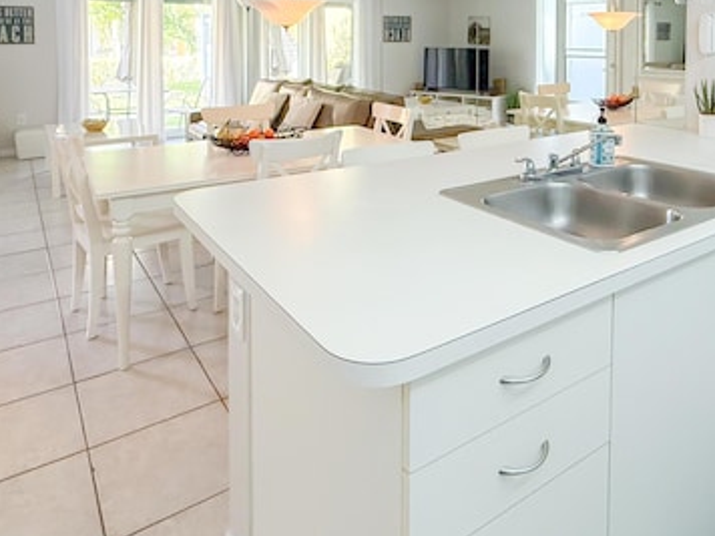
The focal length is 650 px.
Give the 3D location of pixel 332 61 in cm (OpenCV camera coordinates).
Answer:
(-25, -219, 679)

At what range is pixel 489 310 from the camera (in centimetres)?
99

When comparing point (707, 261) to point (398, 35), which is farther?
point (398, 35)

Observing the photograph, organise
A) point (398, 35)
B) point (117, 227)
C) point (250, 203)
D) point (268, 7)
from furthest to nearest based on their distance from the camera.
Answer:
point (398, 35) → point (268, 7) → point (117, 227) → point (250, 203)

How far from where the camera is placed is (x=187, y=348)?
2.99m

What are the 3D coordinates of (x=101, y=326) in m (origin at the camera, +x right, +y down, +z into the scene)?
(-1.16, 0.25, 3.24)

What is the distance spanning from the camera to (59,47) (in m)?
7.55

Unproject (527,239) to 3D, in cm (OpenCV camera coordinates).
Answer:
(36, -6, 133)

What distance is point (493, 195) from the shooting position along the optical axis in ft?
5.63

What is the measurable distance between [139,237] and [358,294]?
2.13 meters

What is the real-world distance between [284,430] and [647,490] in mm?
738

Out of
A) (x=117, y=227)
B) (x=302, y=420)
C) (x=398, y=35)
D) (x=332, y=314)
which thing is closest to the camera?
(x=332, y=314)

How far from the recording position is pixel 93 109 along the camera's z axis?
7961mm

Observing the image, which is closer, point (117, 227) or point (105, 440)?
point (105, 440)

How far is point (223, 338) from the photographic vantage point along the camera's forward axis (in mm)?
3069

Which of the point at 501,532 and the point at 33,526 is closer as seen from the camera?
the point at 501,532

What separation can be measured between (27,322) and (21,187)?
3345 mm

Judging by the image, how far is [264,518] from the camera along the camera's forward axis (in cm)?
153

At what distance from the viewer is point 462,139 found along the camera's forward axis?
267 centimetres

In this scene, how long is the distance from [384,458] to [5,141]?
311 inches

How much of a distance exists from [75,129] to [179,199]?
3567mm

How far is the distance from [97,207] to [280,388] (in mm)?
1917

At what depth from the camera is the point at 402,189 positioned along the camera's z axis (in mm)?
1813
